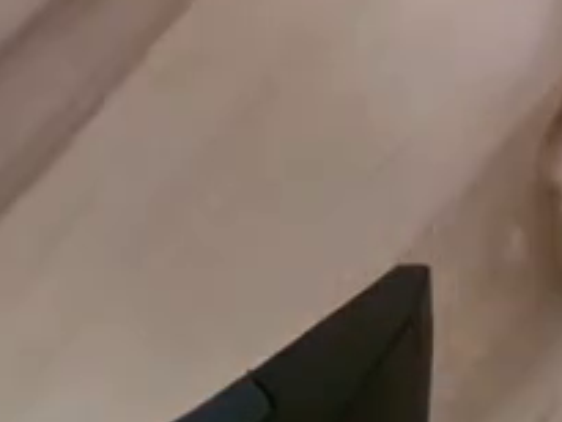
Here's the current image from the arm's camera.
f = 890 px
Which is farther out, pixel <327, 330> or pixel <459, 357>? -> Pixel <459, 357>
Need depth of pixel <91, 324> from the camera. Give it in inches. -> Around 5.1 inches
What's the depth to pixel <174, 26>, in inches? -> Around 4.8 inches
